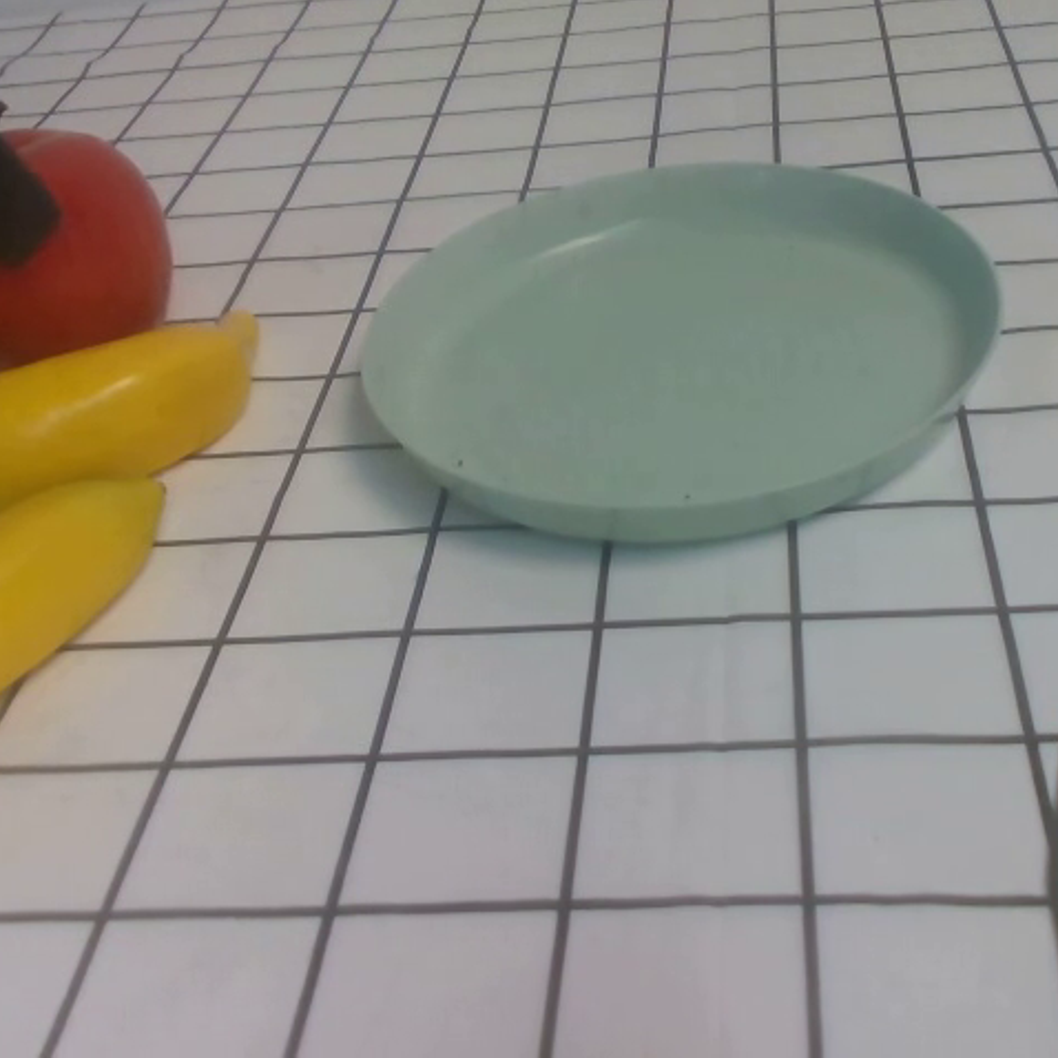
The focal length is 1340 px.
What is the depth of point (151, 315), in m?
0.447
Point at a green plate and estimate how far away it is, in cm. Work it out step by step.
Pixel: (680, 337)
Endpoints: (361, 354), (990, 354)
Apparent size = 990 - 361 = 629 px
Actual size ≈ 18.8 cm
Depth = focal length · actual size / apparent size = 1340 · 18.8 / 629 = 40.1 cm
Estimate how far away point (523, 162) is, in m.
0.570
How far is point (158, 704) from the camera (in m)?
0.331
